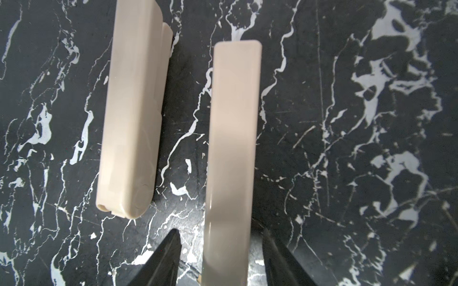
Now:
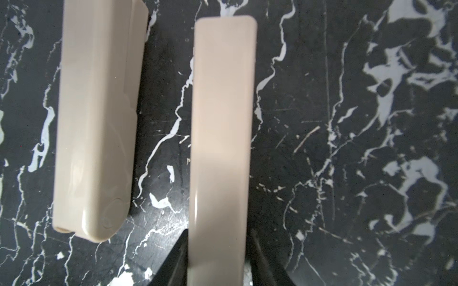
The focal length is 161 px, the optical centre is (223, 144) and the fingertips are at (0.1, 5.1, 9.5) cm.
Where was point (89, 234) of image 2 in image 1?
[125, 210]
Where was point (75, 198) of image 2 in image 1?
[115, 180]
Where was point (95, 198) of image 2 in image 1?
[130, 181]
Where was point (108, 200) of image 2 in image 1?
[138, 185]
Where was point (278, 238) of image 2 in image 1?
[280, 221]
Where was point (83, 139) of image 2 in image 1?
[123, 135]
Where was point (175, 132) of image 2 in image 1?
[193, 131]
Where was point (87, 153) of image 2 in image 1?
[126, 145]
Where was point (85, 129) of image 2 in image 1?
[125, 127]
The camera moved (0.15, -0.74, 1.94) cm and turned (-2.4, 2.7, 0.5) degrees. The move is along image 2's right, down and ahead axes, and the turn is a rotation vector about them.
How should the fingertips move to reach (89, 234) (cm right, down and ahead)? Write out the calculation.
In image 1: (125, 210)
Lens distortion: small
Corrected for the turn = (125, 210) rotated by (2.4, -2.7, -0.5) degrees = (117, 205)
Disparity in y = 205 − 234 = -29 px
Pixels from centre = 205 − 144 = 61 px
Depth = (focal length × move down − pixels from centre × move ahead) / disparity = (161 × (-0.74) − 61 × 1.94) / (-29) = (-119.14 − 118.34) / (-29) = -237.48 / (-29) = 8.2 cm
Right of the camera ≈ -6.8 cm
Down from the camera ≈ 4.3 cm
Offset = (right, down, depth) − fingertips = (-6.8, 4.3, 8.2) − (0.1, 5.1, 9.5) = (-6.9, -0.8, -1.3) cm
Between the fingers? no
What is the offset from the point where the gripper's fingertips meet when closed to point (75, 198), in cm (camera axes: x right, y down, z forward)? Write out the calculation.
In image 1: (115, 180)
Lens distortion: small
Corrected for the turn = (115, 180) rotated by (2.4, -2.7, -0.5) degrees = (105, 175)
Disparity in x = 105 − 75 = 30 px
Pixels from centre = 105 − 223 = -118 px
Depth = (focal length × move right − pixels from centre × move ahead) / disparity = (161 × 0.15 − (-118) × 1.94) / 30 = (24.15 − (-228.92)) / 30 = 253.07 / 30 = 8.4 cm
Right of the camera ≈ -7.8 cm
Down from the camera ≈ 2.6 cm
Offset = (right, down, depth) − fingertips = (-7.8, 2.6, 8.4) − (0.1, 5.1, 9.5) = (-7.9, -2.5, -1.1) cm
Between the fingers? no
